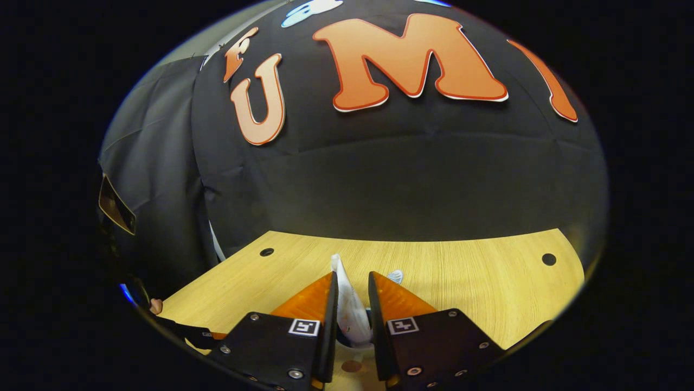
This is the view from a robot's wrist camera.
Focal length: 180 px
Between the spot at pixel [479, 200] and the spot at pixel [436, 238], the one that comes first in depth is the spot at pixel [479, 200].
The spot at pixel [281, 104] lies at roughly 14.5 inches from the camera.
The camera depth at the spot at pixel [493, 206] is 11.3 inches.
Measured from the camera, the spot at pixel [351, 170] is 15.7 inches away.
The distance between the lens and the spot at pixel [430, 302] is 9.2 inches.
